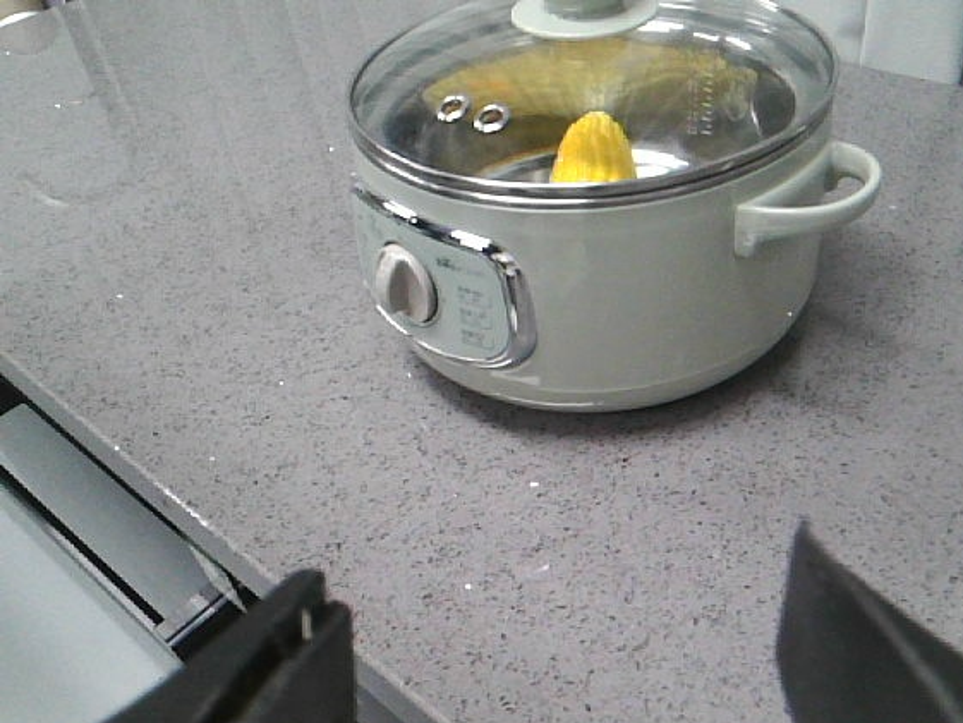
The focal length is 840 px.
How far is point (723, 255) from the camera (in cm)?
36.5
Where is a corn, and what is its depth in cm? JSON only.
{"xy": [593, 153], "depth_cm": 46.3}
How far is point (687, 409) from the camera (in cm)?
44.0
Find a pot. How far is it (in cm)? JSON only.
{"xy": [646, 224], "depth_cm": 34.4}
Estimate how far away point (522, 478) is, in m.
0.413
